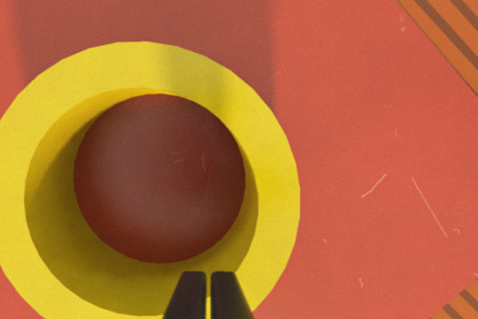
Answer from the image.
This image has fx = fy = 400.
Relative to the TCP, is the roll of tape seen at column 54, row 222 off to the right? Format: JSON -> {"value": false}
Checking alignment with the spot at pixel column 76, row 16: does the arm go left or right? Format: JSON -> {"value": "left"}
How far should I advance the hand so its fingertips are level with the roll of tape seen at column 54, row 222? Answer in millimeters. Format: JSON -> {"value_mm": 39}
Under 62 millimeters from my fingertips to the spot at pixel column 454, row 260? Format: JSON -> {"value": false}
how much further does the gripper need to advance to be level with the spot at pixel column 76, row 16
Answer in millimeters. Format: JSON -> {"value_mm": 67}
